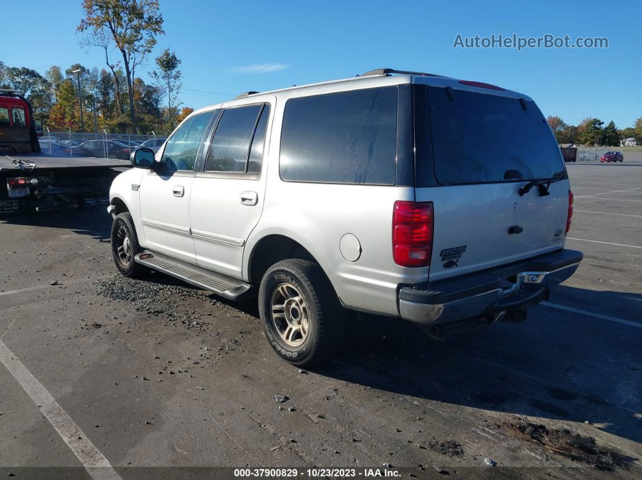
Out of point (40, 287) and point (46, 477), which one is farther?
point (40, 287)

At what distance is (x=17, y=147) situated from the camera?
43.6 feet

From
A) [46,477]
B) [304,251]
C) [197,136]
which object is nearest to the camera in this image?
[46,477]

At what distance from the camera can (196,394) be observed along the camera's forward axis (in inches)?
145

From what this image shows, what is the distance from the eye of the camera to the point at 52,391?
3.71 m

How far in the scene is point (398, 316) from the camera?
3.36m

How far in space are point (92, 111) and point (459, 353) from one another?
71.3 metres

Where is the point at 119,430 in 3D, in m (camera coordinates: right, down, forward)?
(-1.29, 1.23, 3.22)

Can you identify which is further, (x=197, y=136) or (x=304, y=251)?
(x=197, y=136)

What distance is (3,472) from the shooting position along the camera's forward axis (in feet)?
9.24

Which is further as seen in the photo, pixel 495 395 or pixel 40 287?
pixel 40 287

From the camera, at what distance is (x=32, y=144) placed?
45.0ft

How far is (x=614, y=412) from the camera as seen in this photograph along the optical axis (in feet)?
11.3

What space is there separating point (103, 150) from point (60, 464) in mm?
28024

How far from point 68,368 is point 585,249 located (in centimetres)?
817

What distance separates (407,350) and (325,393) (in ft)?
3.60

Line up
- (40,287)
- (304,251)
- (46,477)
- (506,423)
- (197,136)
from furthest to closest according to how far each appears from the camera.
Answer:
(40,287) > (197,136) > (304,251) > (506,423) > (46,477)

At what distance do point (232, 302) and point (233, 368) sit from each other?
168cm

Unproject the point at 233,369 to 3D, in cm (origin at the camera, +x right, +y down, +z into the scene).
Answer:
(-72, 105, 409)

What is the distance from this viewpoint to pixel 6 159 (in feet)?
36.2

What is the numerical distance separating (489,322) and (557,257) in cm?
103

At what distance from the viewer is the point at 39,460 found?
2926 millimetres

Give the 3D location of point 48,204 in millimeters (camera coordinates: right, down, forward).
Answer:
(-5672, -730, 10453)
